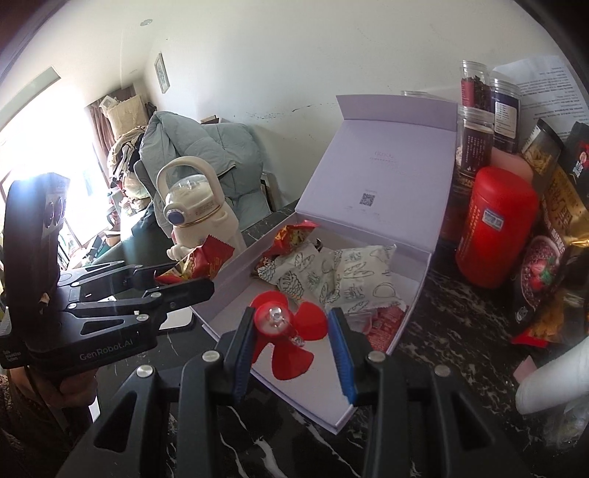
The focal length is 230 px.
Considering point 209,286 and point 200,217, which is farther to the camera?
point 200,217

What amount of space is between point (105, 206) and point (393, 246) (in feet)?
11.305

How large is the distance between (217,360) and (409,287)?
0.913ft

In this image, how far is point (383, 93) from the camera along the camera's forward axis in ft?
1.307

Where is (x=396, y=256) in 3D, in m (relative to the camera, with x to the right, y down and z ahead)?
(0.141, 0.002, 0.284)

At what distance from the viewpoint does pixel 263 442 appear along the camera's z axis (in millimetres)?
169

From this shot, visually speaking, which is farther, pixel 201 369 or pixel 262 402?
pixel 262 402

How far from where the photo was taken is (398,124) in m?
0.323

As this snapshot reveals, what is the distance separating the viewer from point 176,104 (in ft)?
4.649

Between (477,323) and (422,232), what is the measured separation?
0.146 metres

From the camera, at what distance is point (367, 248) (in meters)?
0.252

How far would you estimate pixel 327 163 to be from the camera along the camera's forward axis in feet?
1.208

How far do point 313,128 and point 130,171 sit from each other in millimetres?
1972

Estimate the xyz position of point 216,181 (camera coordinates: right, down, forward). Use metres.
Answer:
(-0.097, -0.095, 0.269)

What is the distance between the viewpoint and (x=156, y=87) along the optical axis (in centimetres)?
158.6

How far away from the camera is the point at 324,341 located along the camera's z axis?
248mm

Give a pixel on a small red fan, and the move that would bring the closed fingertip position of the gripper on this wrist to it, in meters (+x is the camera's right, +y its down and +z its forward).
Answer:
(291,331), offset (-0.002, 0.000, -0.026)

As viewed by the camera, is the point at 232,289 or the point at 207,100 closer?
the point at 232,289
